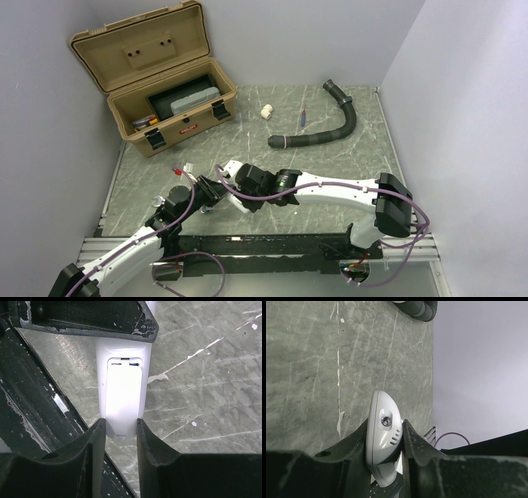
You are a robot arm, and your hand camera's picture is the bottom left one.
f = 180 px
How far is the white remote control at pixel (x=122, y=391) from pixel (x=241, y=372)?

18.1 centimetres.

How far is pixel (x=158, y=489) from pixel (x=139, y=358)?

9.6 centimetres.

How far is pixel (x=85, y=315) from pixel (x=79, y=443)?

7.4 centimetres.

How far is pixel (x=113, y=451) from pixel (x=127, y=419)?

14.4 centimetres.

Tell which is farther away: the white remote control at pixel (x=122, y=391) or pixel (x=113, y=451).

Pixel (x=113, y=451).

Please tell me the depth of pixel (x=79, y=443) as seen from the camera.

8.7 centimetres.

